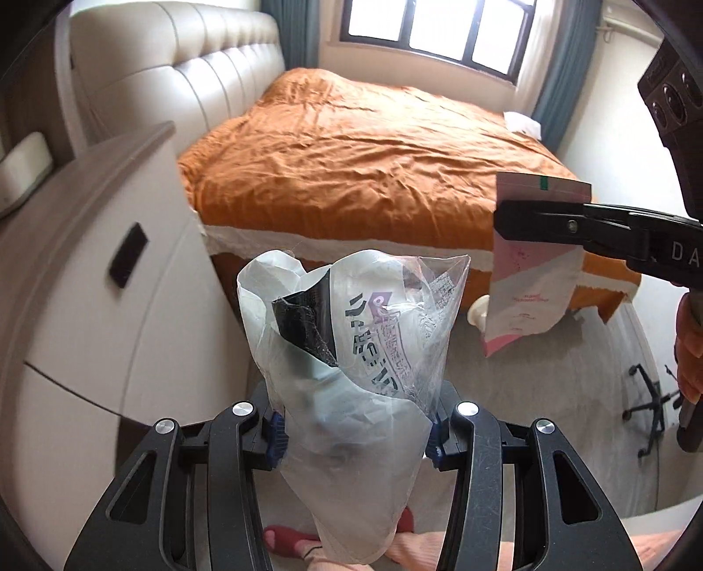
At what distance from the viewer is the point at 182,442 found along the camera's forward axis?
6.1 cm

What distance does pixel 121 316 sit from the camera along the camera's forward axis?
8.55 inches

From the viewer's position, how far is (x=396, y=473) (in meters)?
0.068

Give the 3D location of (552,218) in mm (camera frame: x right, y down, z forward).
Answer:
(82, -31, 85)

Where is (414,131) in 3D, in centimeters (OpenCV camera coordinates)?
(25.8, -66.9, 95.0)

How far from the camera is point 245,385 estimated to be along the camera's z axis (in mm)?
739

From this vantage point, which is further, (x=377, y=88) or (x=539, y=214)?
(x=377, y=88)

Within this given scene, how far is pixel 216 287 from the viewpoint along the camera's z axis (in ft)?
1.709

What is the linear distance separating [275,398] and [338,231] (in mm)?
581

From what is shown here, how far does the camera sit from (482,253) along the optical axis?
686 mm

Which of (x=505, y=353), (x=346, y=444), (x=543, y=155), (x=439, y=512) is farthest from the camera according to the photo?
(x=543, y=155)

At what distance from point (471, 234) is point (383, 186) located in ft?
0.866

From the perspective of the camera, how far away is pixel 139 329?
0.828 ft

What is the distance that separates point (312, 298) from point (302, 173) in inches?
25.82

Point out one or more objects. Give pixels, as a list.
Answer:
- flat pink-white pouch (530, 281)
- crumpled clear plastic bag (351, 346)

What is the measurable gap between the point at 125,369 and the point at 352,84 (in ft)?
5.934

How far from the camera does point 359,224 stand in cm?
62.3

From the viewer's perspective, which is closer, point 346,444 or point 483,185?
point 346,444
